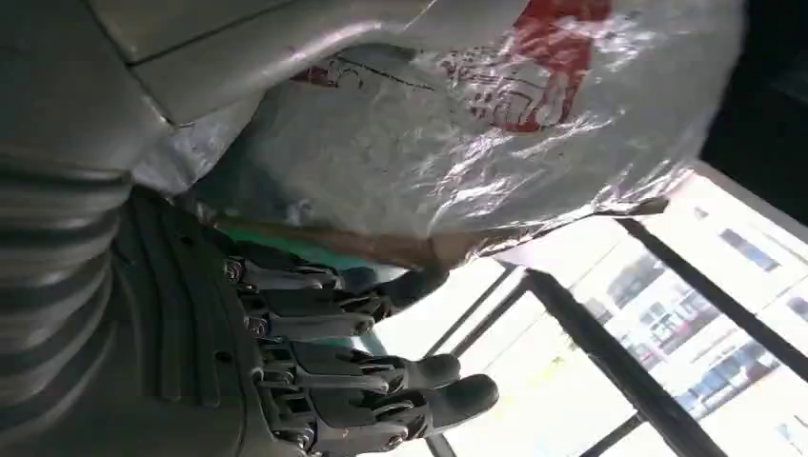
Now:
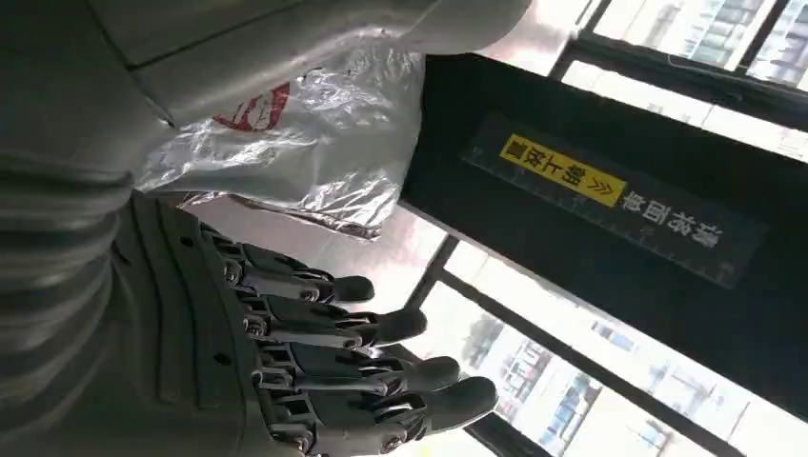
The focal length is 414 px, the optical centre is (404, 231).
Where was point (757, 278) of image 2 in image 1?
out of view
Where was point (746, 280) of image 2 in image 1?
out of view
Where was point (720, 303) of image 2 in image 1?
out of view
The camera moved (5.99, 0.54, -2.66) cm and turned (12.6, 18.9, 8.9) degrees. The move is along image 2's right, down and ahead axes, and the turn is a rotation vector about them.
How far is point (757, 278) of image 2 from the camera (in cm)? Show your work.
Same point in image 1: out of view, so can't triangulate
Depth by eye ≈ 24.9 cm
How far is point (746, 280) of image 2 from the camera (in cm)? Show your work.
Same point in image 1: out of view, so can't triangulate
Depth by eye ≈ 25.0 cm
